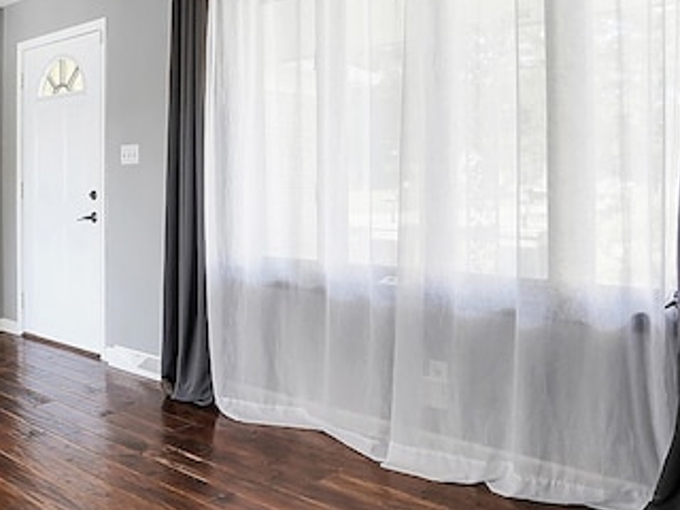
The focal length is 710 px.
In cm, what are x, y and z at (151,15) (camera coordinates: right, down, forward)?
(-115, -147, 411)

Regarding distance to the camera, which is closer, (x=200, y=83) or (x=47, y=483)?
(x=47, y=483)

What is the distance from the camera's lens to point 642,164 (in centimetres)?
260

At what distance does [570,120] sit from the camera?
2.69 meters

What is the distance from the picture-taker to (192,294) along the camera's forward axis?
3835 millimetres

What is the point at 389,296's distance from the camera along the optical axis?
3206 mm

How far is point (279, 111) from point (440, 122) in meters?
0.91

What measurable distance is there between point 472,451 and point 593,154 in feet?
4.06

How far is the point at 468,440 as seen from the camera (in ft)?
9.86

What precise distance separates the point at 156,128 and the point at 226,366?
1506mm

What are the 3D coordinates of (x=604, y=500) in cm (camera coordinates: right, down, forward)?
(90, 84, 276)

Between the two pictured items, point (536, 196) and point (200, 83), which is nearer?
point (536, 196)

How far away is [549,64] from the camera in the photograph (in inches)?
106

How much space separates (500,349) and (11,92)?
13.6ft

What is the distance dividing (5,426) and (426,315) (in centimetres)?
206

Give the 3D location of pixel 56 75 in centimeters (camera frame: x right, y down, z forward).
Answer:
(-204, -129, 477)

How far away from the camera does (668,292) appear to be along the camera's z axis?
258cm

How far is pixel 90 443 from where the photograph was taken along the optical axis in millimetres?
3174

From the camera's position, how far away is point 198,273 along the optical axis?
381 centimetres

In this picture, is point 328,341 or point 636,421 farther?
point 328,341

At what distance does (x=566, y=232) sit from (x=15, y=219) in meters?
4.07
